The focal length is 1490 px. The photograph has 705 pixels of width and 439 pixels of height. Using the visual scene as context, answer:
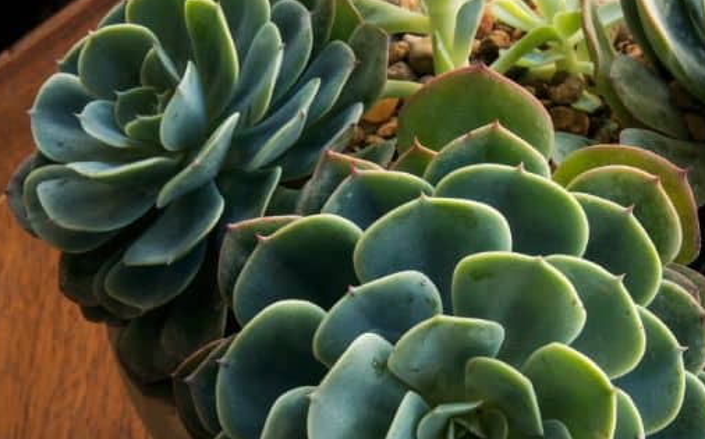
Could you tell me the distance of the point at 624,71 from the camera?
0.54 meters

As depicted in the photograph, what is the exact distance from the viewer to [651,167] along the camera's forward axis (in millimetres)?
494

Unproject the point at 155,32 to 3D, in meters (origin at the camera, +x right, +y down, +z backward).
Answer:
(-0.07, -0.07, -0.56)

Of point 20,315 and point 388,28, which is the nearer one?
point 388,28

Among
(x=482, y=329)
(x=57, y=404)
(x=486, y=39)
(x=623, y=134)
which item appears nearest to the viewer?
(x=482, y=329)

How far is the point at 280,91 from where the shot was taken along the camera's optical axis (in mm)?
548

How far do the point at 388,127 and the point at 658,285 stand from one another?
160 millimetres

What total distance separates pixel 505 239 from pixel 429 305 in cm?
3

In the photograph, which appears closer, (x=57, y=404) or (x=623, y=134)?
(x=623, y=134)

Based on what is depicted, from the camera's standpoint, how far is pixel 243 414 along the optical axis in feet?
1.53

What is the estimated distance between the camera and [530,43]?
59 centimetres

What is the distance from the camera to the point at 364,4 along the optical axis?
0.59 meters

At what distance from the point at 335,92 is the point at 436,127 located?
0.13 ft

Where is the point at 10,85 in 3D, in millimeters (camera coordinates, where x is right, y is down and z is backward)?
(-196, -77, -882)

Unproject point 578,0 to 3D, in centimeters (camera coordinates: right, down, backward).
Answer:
(9, -9, -62)

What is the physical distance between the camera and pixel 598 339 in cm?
45

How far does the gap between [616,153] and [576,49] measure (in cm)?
12

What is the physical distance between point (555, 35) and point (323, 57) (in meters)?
0.10

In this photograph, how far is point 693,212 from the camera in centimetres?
49

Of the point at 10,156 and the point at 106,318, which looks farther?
the point at 10,156

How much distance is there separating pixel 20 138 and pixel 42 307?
0.10 metres

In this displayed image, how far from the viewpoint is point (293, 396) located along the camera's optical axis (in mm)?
448

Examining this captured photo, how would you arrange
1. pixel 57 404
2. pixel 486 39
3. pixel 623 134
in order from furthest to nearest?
pixel 57 404 → pixel 486 39 → pixel 623 134
